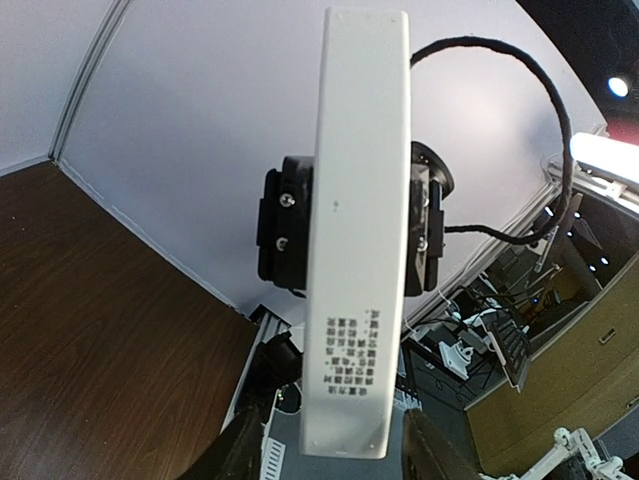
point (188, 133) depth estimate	26.2in
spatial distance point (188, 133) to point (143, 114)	5.1in
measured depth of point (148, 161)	27.3in
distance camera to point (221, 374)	23.7in
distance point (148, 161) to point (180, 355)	17.6in
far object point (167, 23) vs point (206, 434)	point (167, 23)
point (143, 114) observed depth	25.5in
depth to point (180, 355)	22.3in
